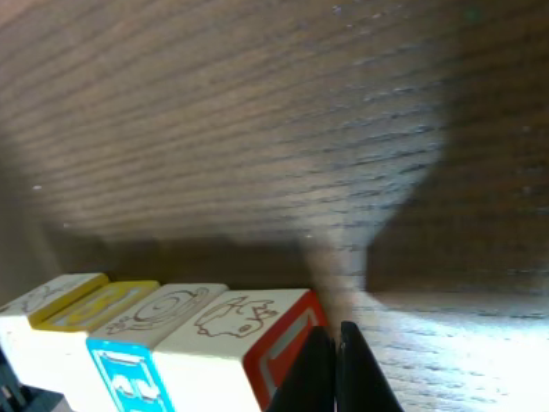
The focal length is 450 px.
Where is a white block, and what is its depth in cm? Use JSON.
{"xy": [223, 359], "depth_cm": 9.4}
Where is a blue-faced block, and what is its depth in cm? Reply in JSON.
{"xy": [122, 343], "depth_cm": 11.2}
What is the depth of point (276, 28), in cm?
9.4
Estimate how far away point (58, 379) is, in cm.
14.0
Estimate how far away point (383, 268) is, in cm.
10.3
